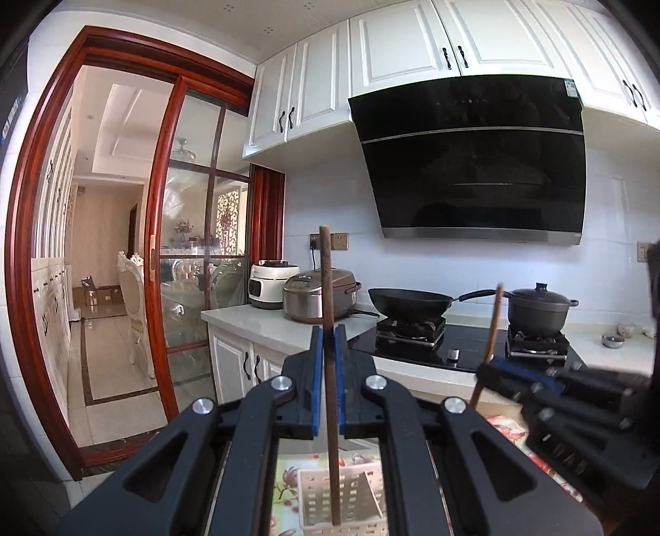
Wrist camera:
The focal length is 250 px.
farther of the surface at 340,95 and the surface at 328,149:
the surface at 328,149
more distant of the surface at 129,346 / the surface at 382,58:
the surface at 129,346
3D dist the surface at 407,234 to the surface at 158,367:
1390 mm
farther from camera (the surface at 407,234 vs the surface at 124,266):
the surface at 124,266
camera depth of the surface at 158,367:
1035 mm
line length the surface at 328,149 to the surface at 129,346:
3019 mm
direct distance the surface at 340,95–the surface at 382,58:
263 mm
